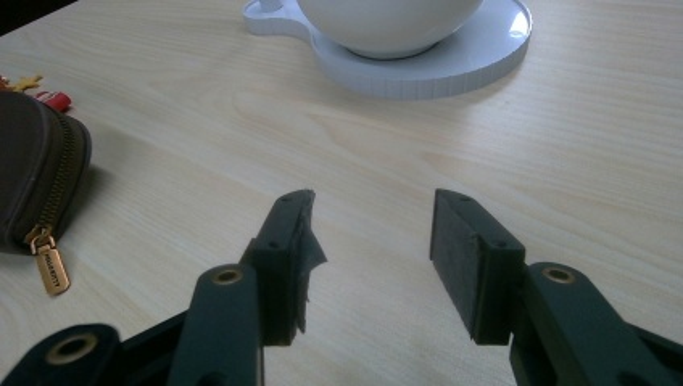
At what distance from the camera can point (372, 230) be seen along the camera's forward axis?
0.564 ft

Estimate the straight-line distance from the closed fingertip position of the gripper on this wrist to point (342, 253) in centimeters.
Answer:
5.9

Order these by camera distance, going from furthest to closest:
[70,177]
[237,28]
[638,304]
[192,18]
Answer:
[192,18]
[237,28]
[70,177]
[638,304]

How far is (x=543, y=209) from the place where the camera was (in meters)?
0.166

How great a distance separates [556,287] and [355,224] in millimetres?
116

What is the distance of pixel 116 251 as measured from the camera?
18.5 centimetres

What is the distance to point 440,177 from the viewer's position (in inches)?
7.37

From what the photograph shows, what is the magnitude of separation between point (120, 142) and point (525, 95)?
0.908 ft

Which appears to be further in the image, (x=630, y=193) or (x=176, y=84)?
(x=176, y=84)

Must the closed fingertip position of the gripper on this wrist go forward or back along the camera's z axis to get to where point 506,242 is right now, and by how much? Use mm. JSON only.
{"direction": "back", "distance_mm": 39}

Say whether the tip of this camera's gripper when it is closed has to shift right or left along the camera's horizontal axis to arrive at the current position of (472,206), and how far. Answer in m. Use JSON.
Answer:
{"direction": "right", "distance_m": 0.025}

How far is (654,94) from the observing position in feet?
0.679

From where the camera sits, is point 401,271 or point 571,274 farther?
point 401,271

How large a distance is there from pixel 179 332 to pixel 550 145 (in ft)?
0.654

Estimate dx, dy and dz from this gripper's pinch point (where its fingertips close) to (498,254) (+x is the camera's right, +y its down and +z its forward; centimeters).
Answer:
(2.3, 0.6, -4.1)

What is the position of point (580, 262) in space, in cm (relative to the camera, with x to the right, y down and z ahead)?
(10.1, 3.0, 14.7)

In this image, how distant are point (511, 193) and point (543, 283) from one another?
12.0cm

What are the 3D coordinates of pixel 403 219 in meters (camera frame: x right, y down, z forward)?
(0.031, 0.013, 0.174)

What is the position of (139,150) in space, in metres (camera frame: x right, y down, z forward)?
(-0.138, -0.029, 0.238)

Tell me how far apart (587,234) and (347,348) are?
4.60 inches

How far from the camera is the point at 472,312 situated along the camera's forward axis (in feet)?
0.251

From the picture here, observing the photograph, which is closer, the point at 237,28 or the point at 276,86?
the point at 276,86

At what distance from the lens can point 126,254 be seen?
7.20 inches

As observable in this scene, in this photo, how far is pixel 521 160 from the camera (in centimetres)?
18.7

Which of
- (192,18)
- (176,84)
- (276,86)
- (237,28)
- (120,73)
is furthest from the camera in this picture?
(192,18)

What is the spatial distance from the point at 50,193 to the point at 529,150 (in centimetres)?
26.3

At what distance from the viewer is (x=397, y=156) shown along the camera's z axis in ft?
0.661
